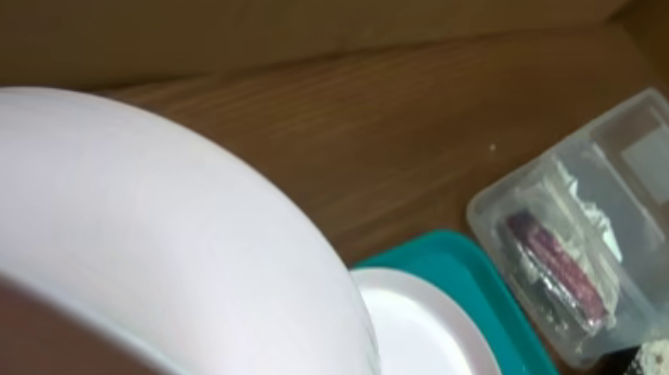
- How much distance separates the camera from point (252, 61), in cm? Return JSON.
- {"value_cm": 46.9}
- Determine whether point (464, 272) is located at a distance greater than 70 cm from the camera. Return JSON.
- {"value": false}
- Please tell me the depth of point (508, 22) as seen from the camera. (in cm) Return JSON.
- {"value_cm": 70.9}
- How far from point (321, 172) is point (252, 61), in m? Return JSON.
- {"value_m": 0.108}
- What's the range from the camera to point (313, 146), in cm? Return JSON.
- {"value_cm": 46.6}
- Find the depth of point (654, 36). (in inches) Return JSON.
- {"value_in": 38.0}
